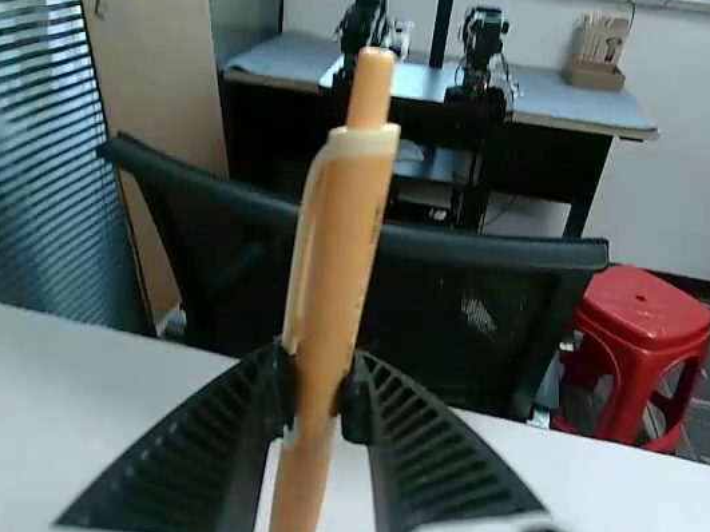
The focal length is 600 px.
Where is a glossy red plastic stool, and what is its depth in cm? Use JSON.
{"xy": [638, 334], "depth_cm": 127.2}
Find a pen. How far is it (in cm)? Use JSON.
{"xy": [344, 214], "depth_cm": 11.3}
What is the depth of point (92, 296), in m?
1.306
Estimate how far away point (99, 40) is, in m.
1.045
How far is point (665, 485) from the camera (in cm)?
52.4
